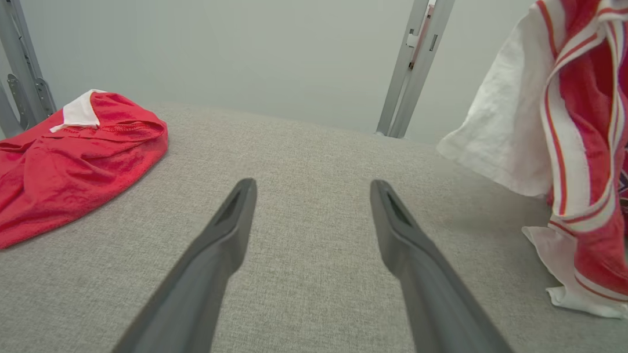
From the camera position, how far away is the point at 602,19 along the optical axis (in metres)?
0.159

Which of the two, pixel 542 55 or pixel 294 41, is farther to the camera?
pixel 294 41

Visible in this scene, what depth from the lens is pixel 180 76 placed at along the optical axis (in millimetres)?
744

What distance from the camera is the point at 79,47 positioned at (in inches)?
28.19

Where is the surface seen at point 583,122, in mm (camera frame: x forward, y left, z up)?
(193, -183, 37)

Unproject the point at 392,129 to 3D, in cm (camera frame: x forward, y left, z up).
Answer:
(78.6, -21.4, 13.0)

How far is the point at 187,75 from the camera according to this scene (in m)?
0.741

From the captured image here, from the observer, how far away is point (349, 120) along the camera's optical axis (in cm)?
78.2

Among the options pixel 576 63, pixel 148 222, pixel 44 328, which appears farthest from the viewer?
pixel 148 222

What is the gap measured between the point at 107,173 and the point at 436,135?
0.749 metres

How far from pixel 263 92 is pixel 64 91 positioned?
23.81 inches

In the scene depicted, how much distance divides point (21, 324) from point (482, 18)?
840mm

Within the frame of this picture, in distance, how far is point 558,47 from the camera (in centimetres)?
19.1

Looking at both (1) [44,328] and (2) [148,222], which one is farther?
(2) [148,222]

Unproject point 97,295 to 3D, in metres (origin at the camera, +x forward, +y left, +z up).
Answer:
(0.186, 0.149, -0.082)

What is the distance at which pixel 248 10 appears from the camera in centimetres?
64.6

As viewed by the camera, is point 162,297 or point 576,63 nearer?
point 162,297

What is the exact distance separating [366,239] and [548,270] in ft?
0.560

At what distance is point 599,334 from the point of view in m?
0.218

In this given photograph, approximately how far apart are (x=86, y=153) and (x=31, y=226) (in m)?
0.070

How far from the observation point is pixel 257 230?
0.815 ft

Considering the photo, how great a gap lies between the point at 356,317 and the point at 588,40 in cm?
23.3

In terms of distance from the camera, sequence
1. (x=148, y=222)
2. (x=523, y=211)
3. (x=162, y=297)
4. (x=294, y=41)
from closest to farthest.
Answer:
(x=162, y=297)
(x=148, y=222)
(x=523, y=211)
(x=294, y=41)
